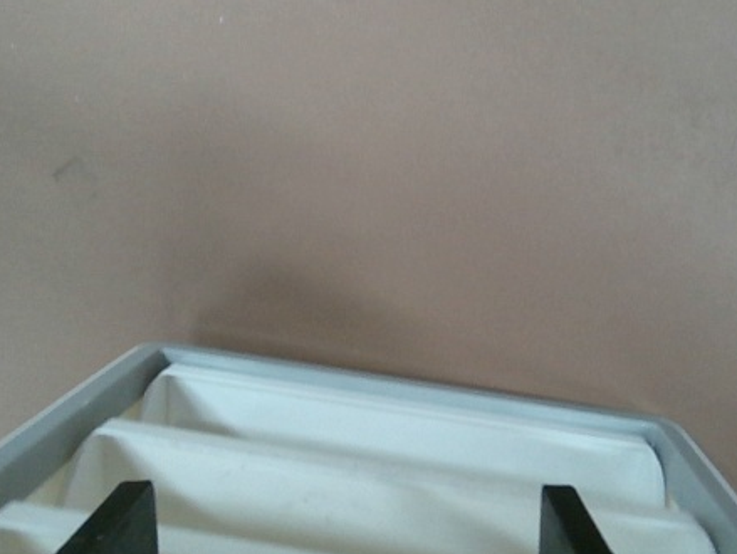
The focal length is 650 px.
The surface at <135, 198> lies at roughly 35.3 centimetres from the camera.
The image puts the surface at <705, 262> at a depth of 31.1 centimetres.
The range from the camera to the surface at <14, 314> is 38.2 centimetres.
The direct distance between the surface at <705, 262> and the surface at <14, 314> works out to 37.7 centimetres.
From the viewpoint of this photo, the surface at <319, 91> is 32.4 centimetres away.
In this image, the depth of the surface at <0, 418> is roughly 39.8 centimetres.
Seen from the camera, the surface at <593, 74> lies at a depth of 30.1 centimetres.
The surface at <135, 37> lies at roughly 33.5 centimetres from the camera.
